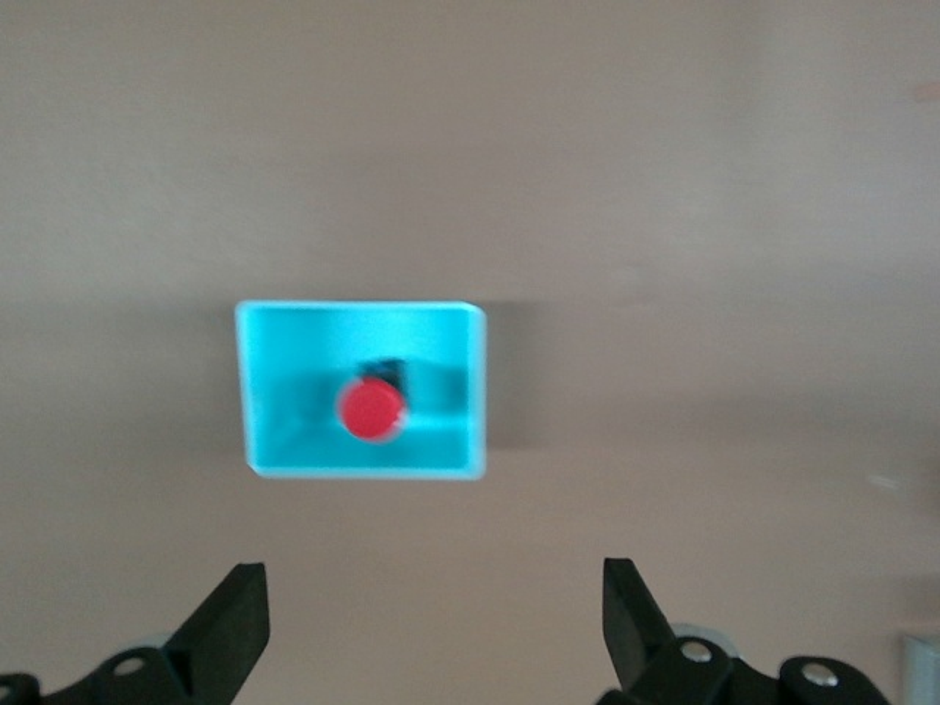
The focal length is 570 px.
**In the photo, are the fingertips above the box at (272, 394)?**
No.

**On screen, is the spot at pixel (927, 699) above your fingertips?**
No.

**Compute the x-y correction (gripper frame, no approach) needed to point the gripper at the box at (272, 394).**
In the gripper's frame, pointing the fingers straight at the box at (272, 394) calls for a shift of 123 millimetres left and 20 millimetres up.

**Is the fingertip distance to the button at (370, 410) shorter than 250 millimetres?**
yes

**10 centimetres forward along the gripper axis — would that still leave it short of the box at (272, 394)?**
yes

